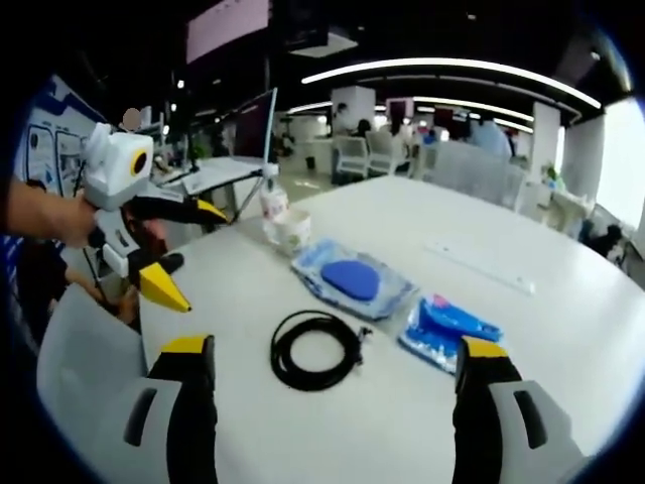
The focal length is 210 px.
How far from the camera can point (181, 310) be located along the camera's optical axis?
0.422 feet

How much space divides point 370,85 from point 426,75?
154.8cm

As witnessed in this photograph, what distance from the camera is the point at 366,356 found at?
0.786 feet

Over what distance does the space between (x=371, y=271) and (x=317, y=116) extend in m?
5.33

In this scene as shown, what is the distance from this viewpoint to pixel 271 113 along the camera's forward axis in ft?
1.68

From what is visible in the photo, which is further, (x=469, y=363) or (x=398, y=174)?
(x=398, y=174)

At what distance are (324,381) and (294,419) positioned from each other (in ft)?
0.19

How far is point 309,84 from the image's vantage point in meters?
4.27

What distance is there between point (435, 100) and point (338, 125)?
307.7 centimetres

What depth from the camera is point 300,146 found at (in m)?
4.67

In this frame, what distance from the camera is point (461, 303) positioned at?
0.991 ft

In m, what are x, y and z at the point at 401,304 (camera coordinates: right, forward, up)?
(0.098, 0.283, -0.083)

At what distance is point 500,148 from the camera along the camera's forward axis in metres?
1.62

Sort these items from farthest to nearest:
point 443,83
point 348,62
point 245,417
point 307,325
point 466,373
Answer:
point 443,83
point 348,62
point 307,325
point 245,417
point 466,373

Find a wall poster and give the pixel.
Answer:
(43,151)

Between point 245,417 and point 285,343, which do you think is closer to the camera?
point 245,417

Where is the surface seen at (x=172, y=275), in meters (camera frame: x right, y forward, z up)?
(-0.354, 0.375, -0.067)

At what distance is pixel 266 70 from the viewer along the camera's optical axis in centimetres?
54.6
